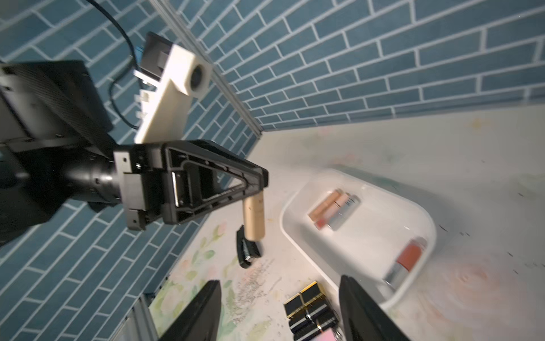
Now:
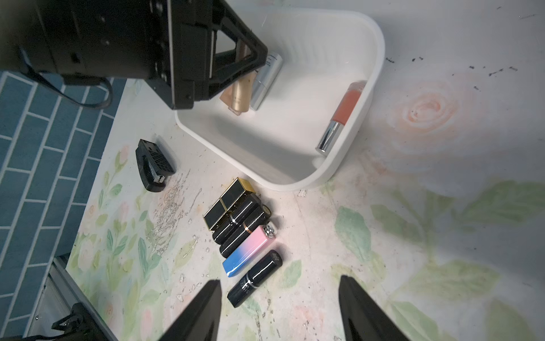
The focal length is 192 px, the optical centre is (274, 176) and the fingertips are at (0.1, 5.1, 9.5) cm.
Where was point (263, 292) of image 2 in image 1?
out of view
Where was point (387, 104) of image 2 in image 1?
[442, 260]
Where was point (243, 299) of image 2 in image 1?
out of view
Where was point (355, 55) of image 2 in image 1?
[415, 223]
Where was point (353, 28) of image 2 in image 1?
[414, 209]
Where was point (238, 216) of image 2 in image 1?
[312, 313]
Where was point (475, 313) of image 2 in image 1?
out of view
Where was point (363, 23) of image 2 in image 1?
[420, 212]
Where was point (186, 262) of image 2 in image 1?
[258, 339]
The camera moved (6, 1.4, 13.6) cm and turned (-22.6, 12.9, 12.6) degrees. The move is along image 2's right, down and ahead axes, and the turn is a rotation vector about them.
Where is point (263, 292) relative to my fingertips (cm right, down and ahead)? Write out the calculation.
Match in image 1: out of view, so can't triangulate
Depth ≈ 22.6 cm
Right of the camera ≈ -1.4 cm
Down from the camera ≈ 12.7 cm
From the fingertips = (right, down, depth) - fingertips = (-1.4, 12.7, 22.6) - (0.1, 5.1, 9.5) = (-1.5, 7.6, 13.1) cm
Between the fingers? no
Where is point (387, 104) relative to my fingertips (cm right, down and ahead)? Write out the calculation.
Match in image 1: (442, 260)
Lens distortion: small, but non-square pixels can throw off triangulation
Depth ≈ 20.5 cm
Right of the camera ≈ 12.0 cm
Down from the camera ≈ -7.2 cm
From the fingertips = (right, down, depth) - fingertips = (12.0, -7.2, 20.5) - (0.1, 5.1, 9.5) = (11.9, -12.3, 11.0) cm
Between the fingers? no
